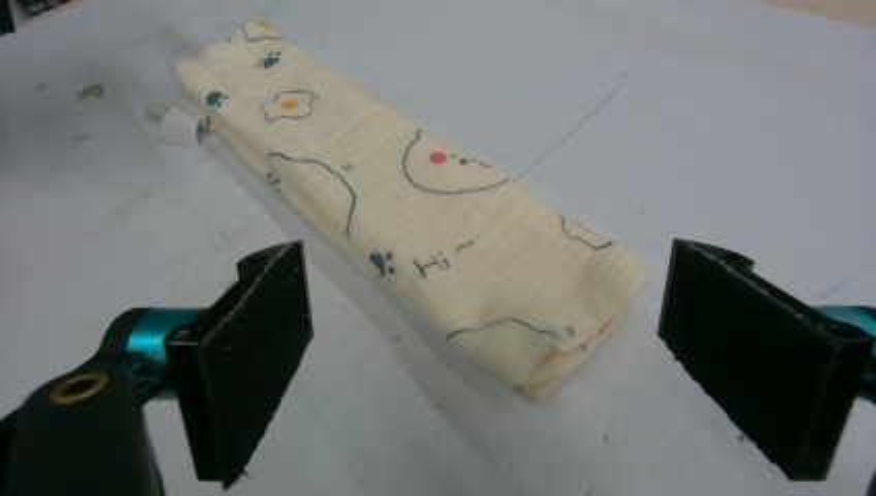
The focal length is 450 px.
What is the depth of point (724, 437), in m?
0.142
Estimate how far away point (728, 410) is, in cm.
8.2
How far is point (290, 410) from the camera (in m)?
0.166
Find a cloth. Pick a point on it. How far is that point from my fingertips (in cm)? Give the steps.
Where the fingertips would meet: pixel (472, 273), depth ≈ 11.2 cm
Cloth: pixel (515, 282), depth ≈ 16.4 cm
Ahead = object depth − fingertip depth = 16.4 − 11.2 = 5.2 cm
Right of the fingertips ≈ 2.0 cm
Down from the fingertips ≈ 0.6 cm
Distance = √(ahead² + right² + down²) = √(5.2² + 2.0² + 0.6²) = 5.6 cm
